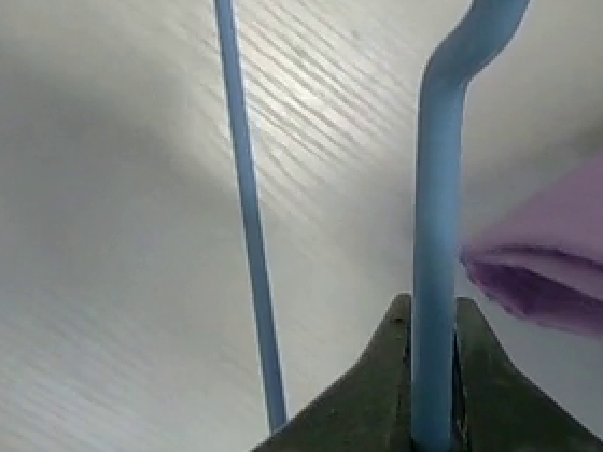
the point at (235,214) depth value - 28.5 cm
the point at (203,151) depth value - 28.1 cm
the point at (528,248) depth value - 24.1 cm
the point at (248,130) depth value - 28.2 cm
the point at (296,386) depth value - 29.8 cm
